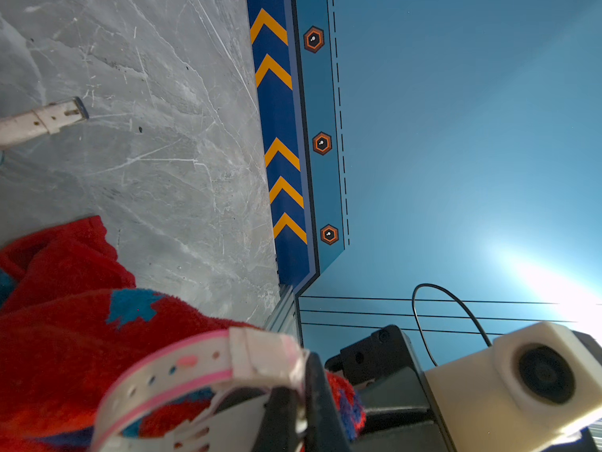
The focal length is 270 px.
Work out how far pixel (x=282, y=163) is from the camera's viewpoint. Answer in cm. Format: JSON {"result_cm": 62.3}
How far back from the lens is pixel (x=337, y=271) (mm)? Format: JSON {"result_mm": 652}
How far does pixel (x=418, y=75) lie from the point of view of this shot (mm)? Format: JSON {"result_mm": 510}
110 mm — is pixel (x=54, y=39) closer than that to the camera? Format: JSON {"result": false}
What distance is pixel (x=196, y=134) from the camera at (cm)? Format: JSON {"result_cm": 32.8}
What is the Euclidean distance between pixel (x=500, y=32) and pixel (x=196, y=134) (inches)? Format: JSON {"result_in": 21.6}
